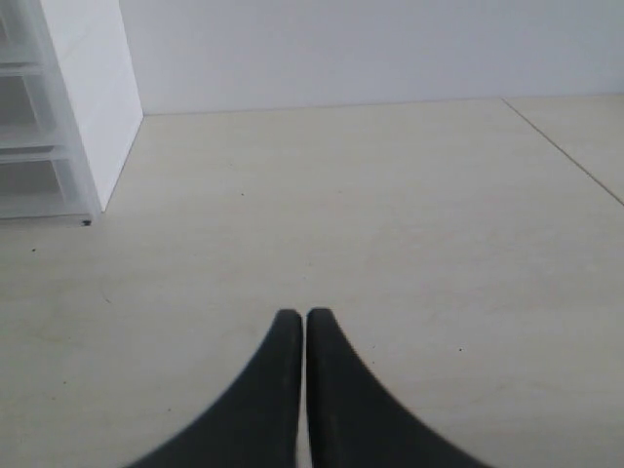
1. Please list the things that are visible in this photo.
A bare pale surface, a white shelf-like unit, a plain light wall and dark gripper fingers are visible.
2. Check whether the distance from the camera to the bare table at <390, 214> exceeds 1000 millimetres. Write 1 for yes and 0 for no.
0
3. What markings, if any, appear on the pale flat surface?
Small scattered dark specks
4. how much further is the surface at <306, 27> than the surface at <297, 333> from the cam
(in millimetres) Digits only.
510
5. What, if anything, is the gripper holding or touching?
The gripper does not appear to be holding anything.
